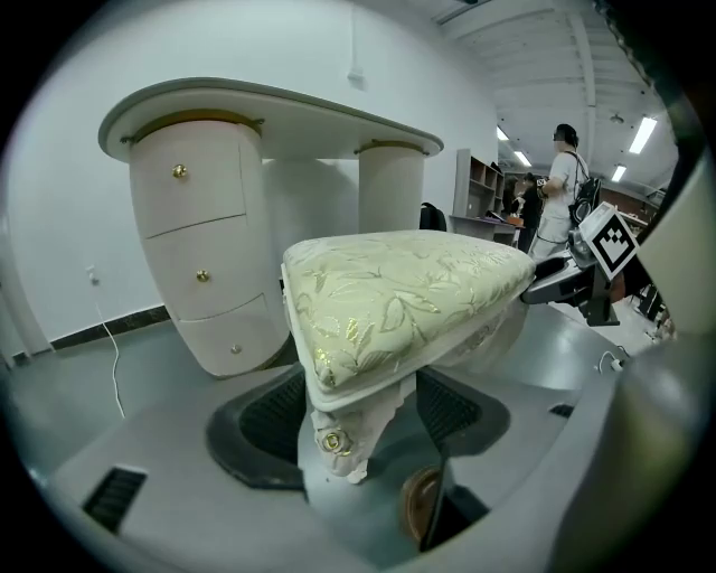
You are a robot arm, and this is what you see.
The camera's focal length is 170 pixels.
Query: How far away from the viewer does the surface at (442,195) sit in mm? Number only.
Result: 1283
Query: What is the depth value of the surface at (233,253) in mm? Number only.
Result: 436
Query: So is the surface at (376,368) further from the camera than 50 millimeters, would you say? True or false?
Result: true
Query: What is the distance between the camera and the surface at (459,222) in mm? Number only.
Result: 1295
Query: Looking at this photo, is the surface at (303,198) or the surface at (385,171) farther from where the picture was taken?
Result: surface at (303,198)
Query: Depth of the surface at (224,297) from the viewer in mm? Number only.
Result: 459
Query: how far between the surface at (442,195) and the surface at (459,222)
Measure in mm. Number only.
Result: 275
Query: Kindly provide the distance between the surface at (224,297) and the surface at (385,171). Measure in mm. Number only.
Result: 706
